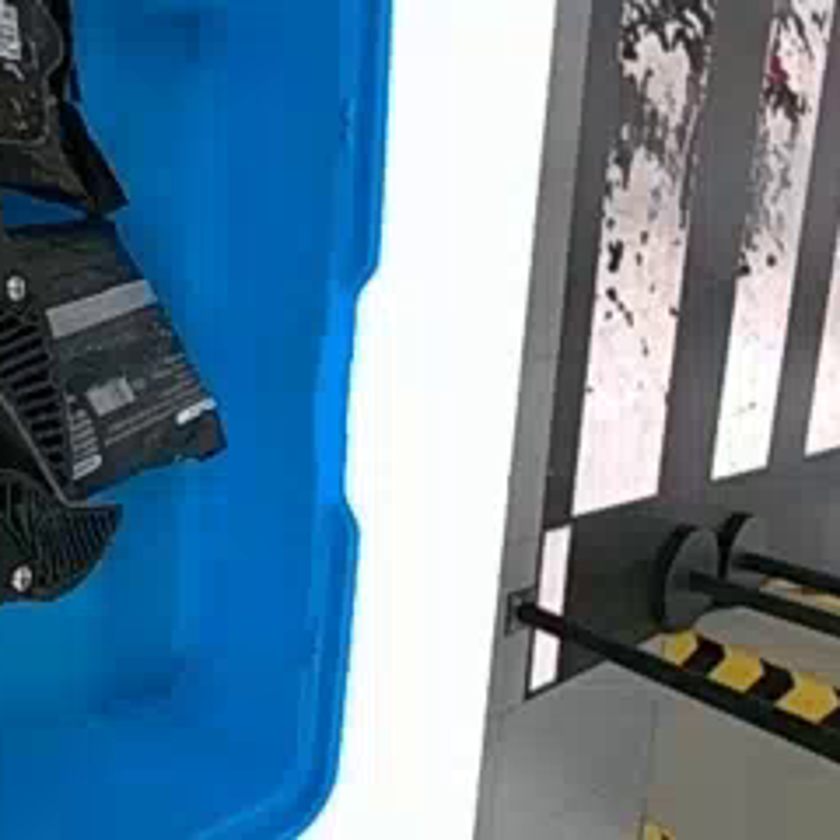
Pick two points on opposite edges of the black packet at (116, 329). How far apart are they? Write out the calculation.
Real span ~ 7.6 cm
Opposite edges: (90, 222), (151, 467)
Span in the image = sqrt((151 - 90)**2 + (467 - 222)**2) = 252 px
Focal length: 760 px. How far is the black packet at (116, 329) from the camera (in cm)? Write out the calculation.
Distance from the camera = focal length * real span / span in the image = 760 * 7.6 / 252 = 22.9 cm
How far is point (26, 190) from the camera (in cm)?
21.1
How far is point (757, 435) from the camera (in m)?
2.48
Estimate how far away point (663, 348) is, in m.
2.00
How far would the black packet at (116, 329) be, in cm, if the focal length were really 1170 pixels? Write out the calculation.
Distance from the camera = focal length * real span / span in the image = 1170 * 7.6 / 252 = 35.3 cm
